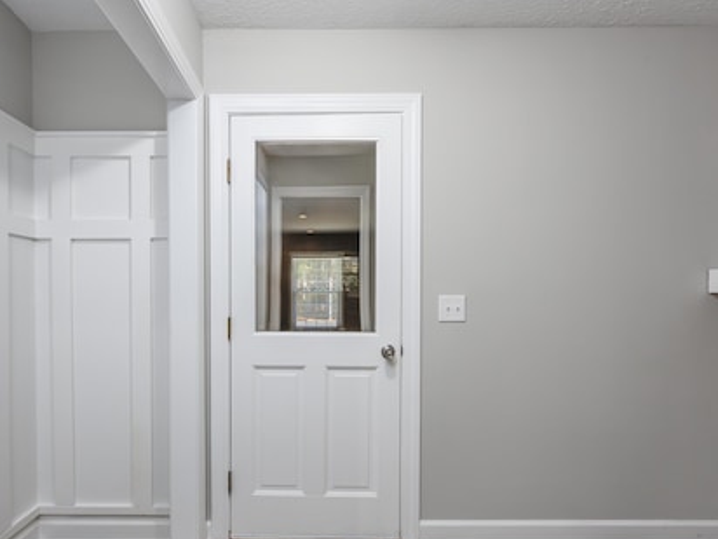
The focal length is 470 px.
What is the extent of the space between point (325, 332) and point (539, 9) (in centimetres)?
174

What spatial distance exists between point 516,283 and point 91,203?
2.08 m

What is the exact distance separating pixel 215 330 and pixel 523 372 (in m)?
1.50

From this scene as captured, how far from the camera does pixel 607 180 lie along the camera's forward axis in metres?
2.43

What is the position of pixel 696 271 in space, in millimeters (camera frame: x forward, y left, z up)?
(2455, -1588, -22)

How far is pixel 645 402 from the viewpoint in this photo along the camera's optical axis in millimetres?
2391

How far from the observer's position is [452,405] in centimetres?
229

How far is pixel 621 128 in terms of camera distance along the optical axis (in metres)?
2.45

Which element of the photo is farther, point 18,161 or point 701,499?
point 701,499

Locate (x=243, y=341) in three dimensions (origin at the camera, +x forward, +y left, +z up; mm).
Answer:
(2218, 574, -352)

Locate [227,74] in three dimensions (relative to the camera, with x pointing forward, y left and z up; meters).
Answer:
(2.26, 0.64, 0.92)

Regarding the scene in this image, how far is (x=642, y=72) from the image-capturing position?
8.10ft

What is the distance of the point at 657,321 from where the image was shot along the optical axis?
2.42 m

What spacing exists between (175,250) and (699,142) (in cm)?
252

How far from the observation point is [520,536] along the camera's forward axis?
226cm

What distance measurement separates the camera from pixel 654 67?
2479 mm

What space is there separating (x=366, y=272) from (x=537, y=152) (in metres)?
0.99

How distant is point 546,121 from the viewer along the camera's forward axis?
2415 mm

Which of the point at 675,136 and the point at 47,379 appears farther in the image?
the point at 675,136

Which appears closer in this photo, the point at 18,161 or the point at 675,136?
the point at 18,161

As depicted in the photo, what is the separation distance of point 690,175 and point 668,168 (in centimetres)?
11
